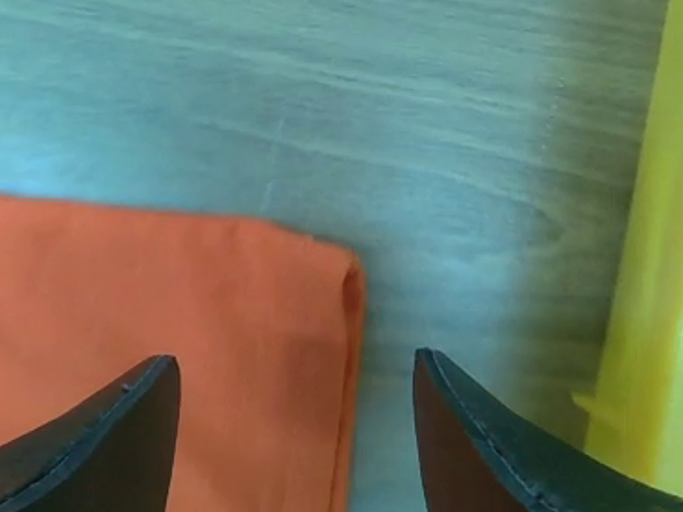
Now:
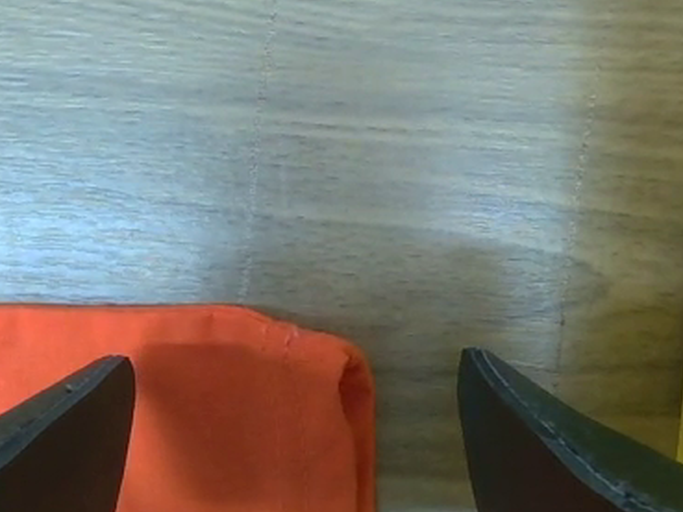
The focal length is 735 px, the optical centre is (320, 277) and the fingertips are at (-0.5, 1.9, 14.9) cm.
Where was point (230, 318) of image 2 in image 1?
[252, 229]
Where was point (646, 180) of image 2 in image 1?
[597, 149]
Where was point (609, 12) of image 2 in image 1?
[580, 12]
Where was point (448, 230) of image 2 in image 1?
[438, 174]
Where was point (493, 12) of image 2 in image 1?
[490, 1]
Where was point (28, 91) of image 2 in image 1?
[97, 20]
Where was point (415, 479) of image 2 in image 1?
[390, 378]
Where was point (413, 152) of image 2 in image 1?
[415, 107]
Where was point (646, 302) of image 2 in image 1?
[588, 247]
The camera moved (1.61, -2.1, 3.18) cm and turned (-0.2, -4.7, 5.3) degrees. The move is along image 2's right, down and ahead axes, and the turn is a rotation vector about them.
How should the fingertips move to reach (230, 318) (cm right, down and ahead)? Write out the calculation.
Match in image 1: (252, 229)
Lens distortion: small
With the camera's turn undone = (252, 229) rotated by (0.2, 4.7, -5.3) degrees = (308, 230)
Parallax in y = 230 − 318 = -88 px
Pixels from centre = 230 − 277 = -47 px
Depth = (focal length × move down − pixels from centre × move ahead) ÷ parallax = (735 × (-2.1) − (-47) × 3.18) ÷ (-88) = (-1543.5 − (-149.46)) ÷ (-88) = -1394.04 ÷ (-88) = 15.8 cm
Right of the camera = (x − centre x) × depth ÷ focal length = (230 − 320) × 15.8 ÷ 735 = -1.9 cm
Down from the camera = (y − centre y) × depth ÷ focal length = (318 − 277) × 15.8 ÷ 735 = 0.9 cm
From the fingertips = (right, down, depth) − fingertips = (-1.9, 0.9, 15.8) − (-0.5, 1.9, 14.9) = (-1.4, -1.0, 0.9) cm
Between the fingers? maybe
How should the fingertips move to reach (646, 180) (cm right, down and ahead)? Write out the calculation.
Match in image 1: (597, 149)
Lens distortion: small
With the camera's turn undone = (597, 149) rotated by (0.2, 4.7, -5.3) degrees = (655, 113)
Parallax in y = 113 − 180 = -67 px
Pixels from centre = 113 − 277 = -164 px
Depth = (focal length × move down − pixels from centre × move ahead) ÷ parallax = (735 × (-2.1) − (-164) × 3.18) ÷ (-67) = (-1543.5 − (-521.52)) ÷ (-67) = -1021.98 ÷ (-67) = 15.3 cm
Right of the camera = (x − centre x) × depth ÷ focal length = (646 − 320) × 15.3 ÷ 735 = 6.8 cm
Down from the camera = (y − centre y) × depth ÷ focal length = (180 − 277) × 15.3 ÷ 735 = -2.0 cm
From the fingertips = (right, down, depth) − fingertips = (6.8, -2.0, 15.3) − (-0.5, 1.9, 14.9) = (7.3, -3.9, 0.4) cm
Between the fingers? no
